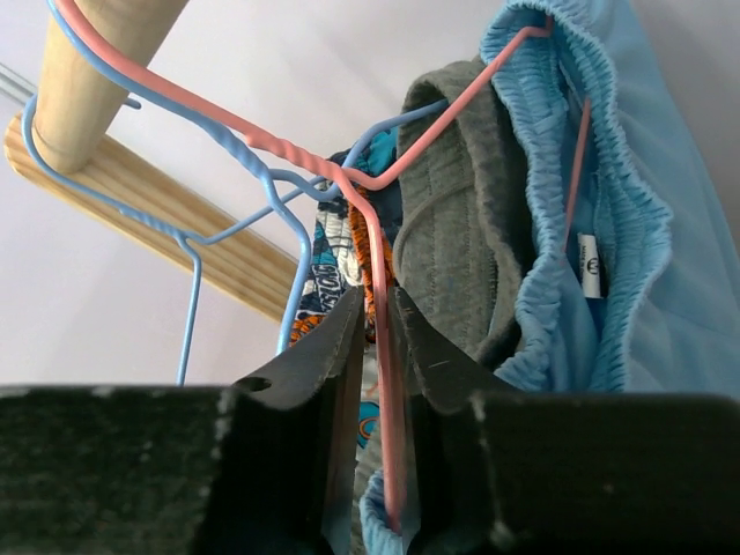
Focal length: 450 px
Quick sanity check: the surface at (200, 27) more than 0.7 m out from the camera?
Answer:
Nope
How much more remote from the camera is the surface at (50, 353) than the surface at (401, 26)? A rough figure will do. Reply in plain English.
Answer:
Roughly 0.32 m farther from the camera.
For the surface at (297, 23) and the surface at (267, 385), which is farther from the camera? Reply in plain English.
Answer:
The surface at (297, 23) is deeper.
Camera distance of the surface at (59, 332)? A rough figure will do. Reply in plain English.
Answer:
Close to 0.69 m.
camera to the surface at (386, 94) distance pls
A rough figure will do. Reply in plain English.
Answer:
0.43 m from the camera.
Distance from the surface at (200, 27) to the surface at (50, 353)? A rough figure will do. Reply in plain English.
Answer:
About 0.55 m, straight-line.
